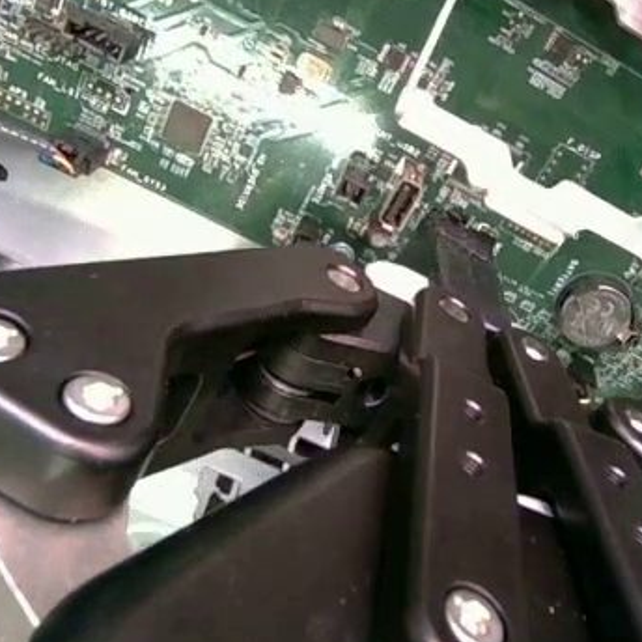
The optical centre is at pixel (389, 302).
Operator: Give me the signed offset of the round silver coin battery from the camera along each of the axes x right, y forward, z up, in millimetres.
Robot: (57, 206, -3)
